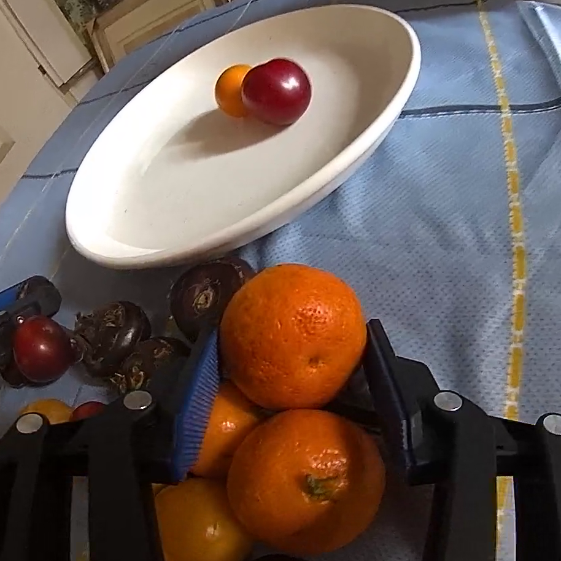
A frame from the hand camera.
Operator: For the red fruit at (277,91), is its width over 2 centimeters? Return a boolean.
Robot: true
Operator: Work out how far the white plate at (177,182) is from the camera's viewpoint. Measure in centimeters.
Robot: Roughly 24.1 centimeters.
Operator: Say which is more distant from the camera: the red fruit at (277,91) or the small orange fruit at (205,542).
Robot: The red fruit is the farther one.
